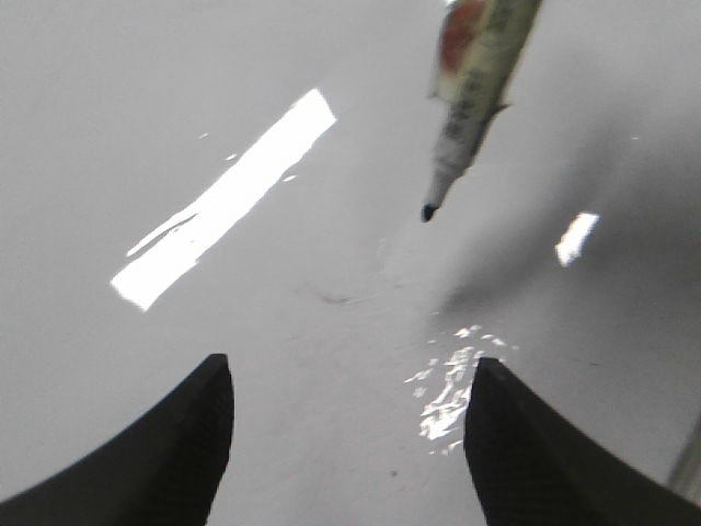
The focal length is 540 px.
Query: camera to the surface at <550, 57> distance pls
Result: 28 cm.
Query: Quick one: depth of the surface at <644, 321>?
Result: 23 cm.
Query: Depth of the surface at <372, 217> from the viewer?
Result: 24 cm.
